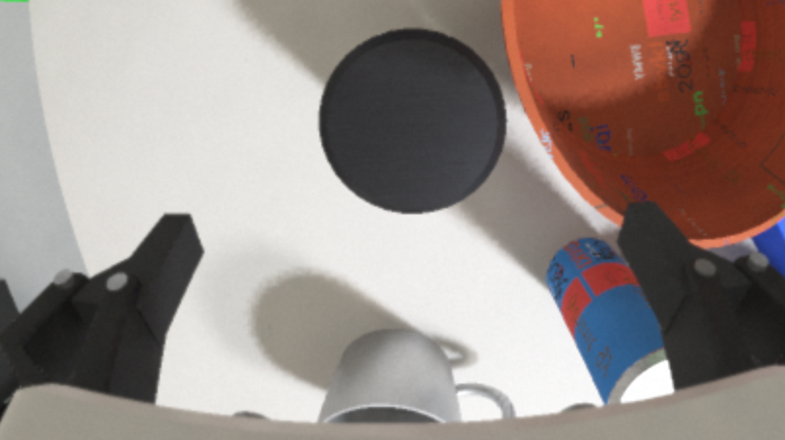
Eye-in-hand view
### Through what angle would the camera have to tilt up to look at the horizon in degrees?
69

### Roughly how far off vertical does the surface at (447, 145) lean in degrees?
90

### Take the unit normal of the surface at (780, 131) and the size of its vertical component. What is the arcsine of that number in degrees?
12

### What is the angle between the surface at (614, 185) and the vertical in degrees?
12

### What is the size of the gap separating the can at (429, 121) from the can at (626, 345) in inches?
4.1

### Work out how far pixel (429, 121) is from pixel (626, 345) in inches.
5.3

